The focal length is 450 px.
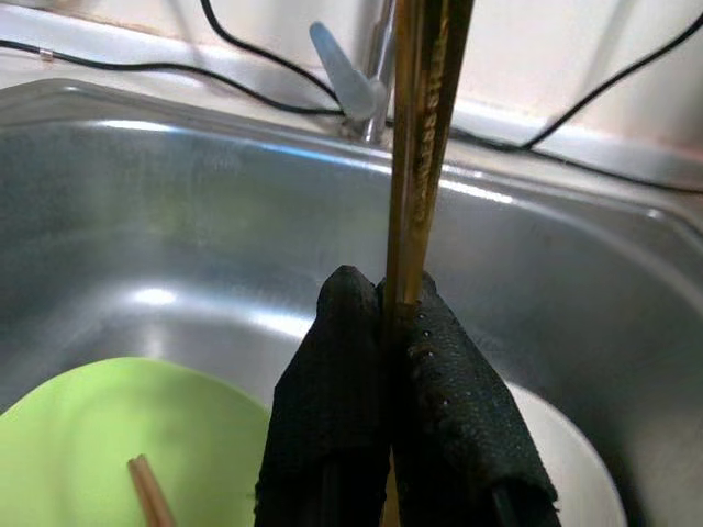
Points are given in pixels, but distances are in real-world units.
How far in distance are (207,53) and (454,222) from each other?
273 millimetres

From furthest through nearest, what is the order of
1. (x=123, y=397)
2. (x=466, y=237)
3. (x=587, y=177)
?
(x=587, y=177) > (x=466, y=237) > (x=123, y=397)

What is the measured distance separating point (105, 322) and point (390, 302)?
34.9cm

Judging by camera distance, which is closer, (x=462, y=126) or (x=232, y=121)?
(x=232, y=121)

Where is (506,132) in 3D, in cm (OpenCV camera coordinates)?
(14.3, -11.4, 39.6)

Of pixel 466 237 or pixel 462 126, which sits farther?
pixel 462 126

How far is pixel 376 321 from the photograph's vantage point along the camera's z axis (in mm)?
74

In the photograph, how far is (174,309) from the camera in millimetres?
371

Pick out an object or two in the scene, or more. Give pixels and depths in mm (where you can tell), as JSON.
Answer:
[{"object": "slim golden spoon handle", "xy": [420, 132]}, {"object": "wooden stick", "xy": [148, 495], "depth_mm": 249}]

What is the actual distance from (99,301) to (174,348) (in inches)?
2.76

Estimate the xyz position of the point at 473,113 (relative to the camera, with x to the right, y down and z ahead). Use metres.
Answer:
(0.114, -0.131, 0.397)

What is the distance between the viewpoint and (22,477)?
247 mm

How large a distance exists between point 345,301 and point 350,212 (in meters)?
0.275

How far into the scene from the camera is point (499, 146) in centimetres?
39.4

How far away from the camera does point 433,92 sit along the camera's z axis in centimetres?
5.9

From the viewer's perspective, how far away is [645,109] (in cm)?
38.6

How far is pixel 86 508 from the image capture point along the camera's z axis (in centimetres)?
23.8

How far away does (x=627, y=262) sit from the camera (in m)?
0.295
